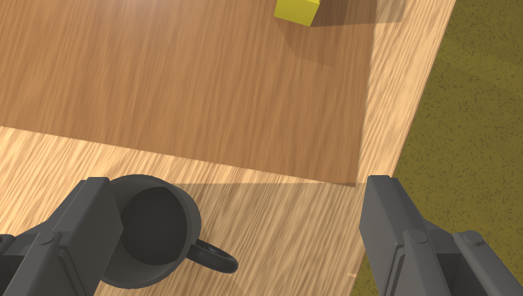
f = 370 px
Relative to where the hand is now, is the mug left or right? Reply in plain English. For the mug, it's left.
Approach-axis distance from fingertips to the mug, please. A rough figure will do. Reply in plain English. Something like 119 millimeters.
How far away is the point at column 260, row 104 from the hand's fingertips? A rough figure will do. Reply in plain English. It's 212 millimeters.
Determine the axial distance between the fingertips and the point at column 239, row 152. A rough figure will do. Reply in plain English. Close to 173 millimeters.
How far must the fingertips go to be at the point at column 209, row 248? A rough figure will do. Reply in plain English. Something like 169 millimeters.
